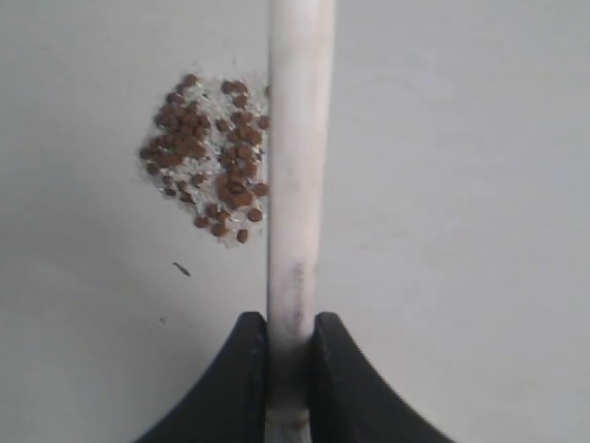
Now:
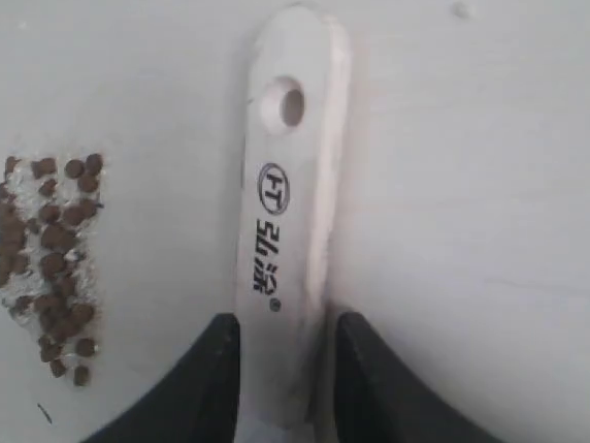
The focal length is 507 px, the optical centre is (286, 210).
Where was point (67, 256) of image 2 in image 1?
[253, 149]
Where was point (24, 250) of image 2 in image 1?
[202, 142]
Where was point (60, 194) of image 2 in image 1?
[254, 106]
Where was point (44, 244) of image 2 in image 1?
[231, 138]
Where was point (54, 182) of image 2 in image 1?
[245, 97]
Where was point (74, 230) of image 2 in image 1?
[261, 132]
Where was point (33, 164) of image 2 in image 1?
[222, 83]
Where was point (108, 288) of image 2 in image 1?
hidden
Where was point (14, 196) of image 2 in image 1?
[198, 103]
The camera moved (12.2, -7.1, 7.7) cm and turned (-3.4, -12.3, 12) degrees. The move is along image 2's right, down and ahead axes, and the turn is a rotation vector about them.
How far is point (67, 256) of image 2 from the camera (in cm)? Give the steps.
Match in image 1: (253, 149)
Lens distortion: small
Corrected for the turn = (253, 149) rotated by (3.4, 12.3, -12) degrees = (346, 115)
Parallax in x = 346 - 67 = 279 px
Pixels from centre = 346 - 286 = 60 px
Depth = (focal length * move right - pixels from centre * move ahead) / parallax = (507 * 12.2 - 60 * 7.7) / 279 = (6185.4 - 462) / 279 = 5723.4 / 279 = 20.5 cm
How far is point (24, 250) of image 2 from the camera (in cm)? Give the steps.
Match in image 1: (202, 142)
Lens distortion: small
Corrected for the turn = (202, 142) rotated by (3.4, 12.3, -12) degrees = (295, 120)
Parallax in x = 295 - 24 = 271 px
Pixels from centre = 295 - 286 = 9 px
Depth = (focal length * move right - pixels from centre * move ahead) / parallax = (507 * 12.2 - 9 * 7.7) / 271 = (6185.4 - 69.3) / 271 = 6116.1 / 271 = 22.6 cm
